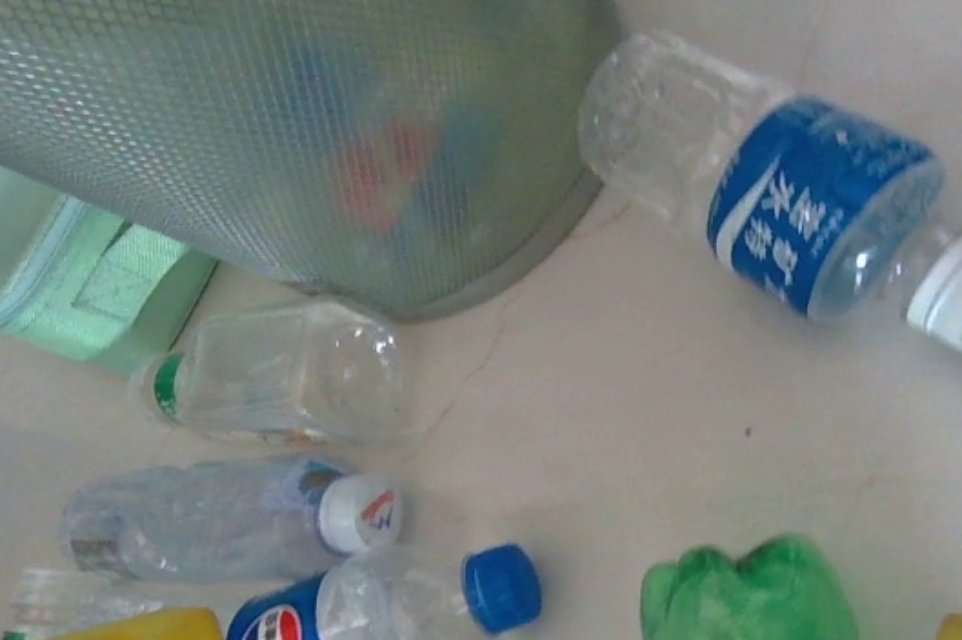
> When carrying the blue cap located at 501,580 past obstacles, does the arm need more clearance than with the blue-labelled bottle located at 808,195?
No.
> If a crop box centered on the blue-labelled bottle located at 808,195 were slid until it was centered on the blue cap located at 501,580, would it slide right or left?
Left.
> Moving your eyes downward from the top of the picture, which do you hit first: the blue-labelled bottle located at 808,195 or the blue cap located at 501,580?
The blue-labelled bottle.
> If the blue cap located at 501,580 and the green bottle located at 750,637 swapped places, which way would the blue cap located at 501,580 have to move across the image, right or left?
Right.
> If held right in front of the wrist camera, which would block more of the view, the blue-labelled bottle located at 808,195 or the blue cap located at 501,580?
The blue-labelled bottle.
> Sorting detections by x descending, would the green bottle located at 750,637 come after or before an object sitting exactly at the image centre?
Before.
